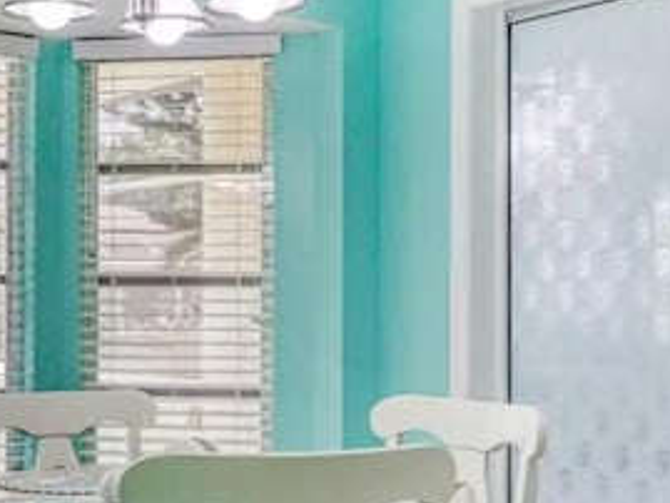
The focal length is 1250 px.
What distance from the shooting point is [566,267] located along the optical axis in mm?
3826

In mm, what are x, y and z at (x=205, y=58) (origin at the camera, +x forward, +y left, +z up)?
(4132, 429, 635)

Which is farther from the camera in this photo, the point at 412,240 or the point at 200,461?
the point at 412,240

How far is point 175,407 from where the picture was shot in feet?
13.4

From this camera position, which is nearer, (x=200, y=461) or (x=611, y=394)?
(x=200, y=461)

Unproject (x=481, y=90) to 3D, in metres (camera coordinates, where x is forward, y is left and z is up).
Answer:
(4.01, -0.45, 0.50)

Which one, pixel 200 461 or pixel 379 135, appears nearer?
pixel 200 461

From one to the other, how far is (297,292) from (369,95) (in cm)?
69

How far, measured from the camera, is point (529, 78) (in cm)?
397

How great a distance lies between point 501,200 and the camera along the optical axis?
398 cm

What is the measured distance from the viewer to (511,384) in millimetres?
3972

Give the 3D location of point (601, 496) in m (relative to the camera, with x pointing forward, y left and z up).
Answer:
(3.72, -0.77, -0.72)

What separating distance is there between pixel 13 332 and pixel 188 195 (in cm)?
73

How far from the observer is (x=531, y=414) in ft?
8.64

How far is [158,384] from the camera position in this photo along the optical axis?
13.4ft

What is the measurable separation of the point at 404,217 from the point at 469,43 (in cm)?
59

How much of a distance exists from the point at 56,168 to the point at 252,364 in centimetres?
93

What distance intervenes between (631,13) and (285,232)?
124cm

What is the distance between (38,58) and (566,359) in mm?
1937

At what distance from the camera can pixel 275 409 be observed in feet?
13.5

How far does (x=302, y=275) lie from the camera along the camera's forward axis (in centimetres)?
413
